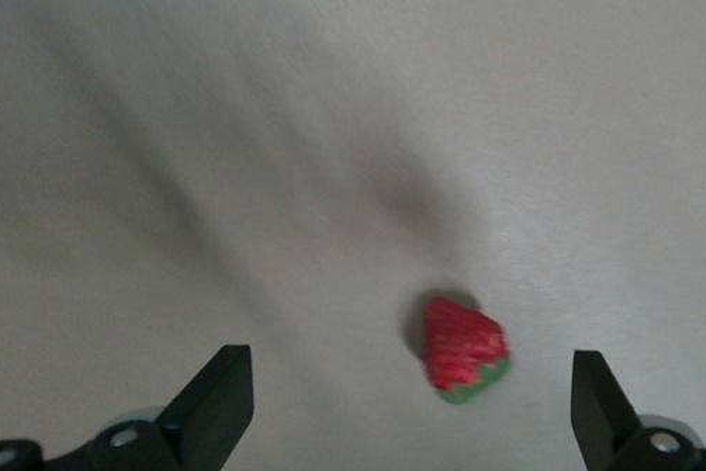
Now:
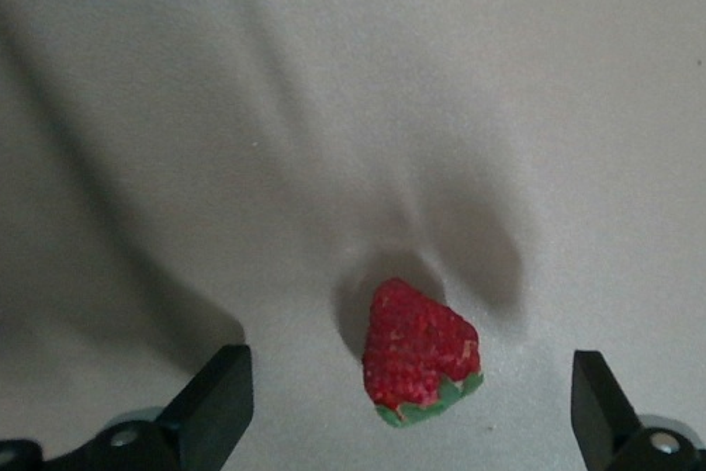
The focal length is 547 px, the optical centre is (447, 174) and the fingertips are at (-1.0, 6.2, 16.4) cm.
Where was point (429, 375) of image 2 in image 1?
[469, 361]
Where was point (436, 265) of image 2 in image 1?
[469, 283]
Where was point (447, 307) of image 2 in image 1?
[479, 312]
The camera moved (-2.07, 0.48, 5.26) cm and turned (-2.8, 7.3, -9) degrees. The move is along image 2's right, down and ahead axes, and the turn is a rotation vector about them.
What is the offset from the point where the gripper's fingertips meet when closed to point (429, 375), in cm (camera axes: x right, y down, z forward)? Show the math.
Match in image 1: (469, 361)
Lens distortion: small
Without the rotation = (469, 361) rotated by (2.8, -7.3, 9) degrees = (372, 328)
Disparity in x = 372 − 429 = -57 px
Pixels from centre = 372 − 447 = -75 px
Depth = (focal length × move right − pixels from centre × move ahead) / disparity = (547 × (-2.07) − (-75) × 5.26) / (-57) = (-1132.29 − (-394.5)) / (-57) = -737.79 / (-57) = 12.9 cm
Right of the camera = (x − centre x) × depth / focal length = (429 − 447) × 12.9 / 547 = -0.4 cm
Down from the camera = (y − centre y) × depth / focal length = (375 − 174) × 12.9 / 547 = 4.7 cm
From the fingertips = (right, down, depth) − fingertips = (-0.4, 4.7, 12.9) − (-1.0, 6.2, 16.4) = (0.6, -1.5, -3.5) cm
Between the fingers? maybe
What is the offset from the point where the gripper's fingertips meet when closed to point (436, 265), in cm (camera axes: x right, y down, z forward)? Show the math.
Match in image 1: (469, 283)
Lens distortion: small
Without the rotation = (469, 283) rotated by (2.8, -7.3, 9) degrees = (384, 253)
Disparity in x = 384 − 436 = -52 px
Pixels from centre = 384 − 447 = -63 px
Depth = (focal length × move right − pixels from centre × move ahead) / disparity = (547 × (-2.07) − (-63) × 5.26) / (-52) = (-1132.29 − (-331.38)) / (-52) = -800.91 / (-52) = 15.4 cm
Right of the camera = (x − centre x) × depth / focal length = (436 − 447) × 15.4 / 547 = -0.3 cm
Down from the camera = (y − centre y) × depth / focal length = (265 − 174) × 15.4 / 547 = 2.6 cm
From the fingertips = (right, down, depth) − fingertips = (-0.3, 2.6, 15.4) − (-1.0, 6.2, 16.4) = (0.7, -3.6, -1.0) cm
Between the fingers? no
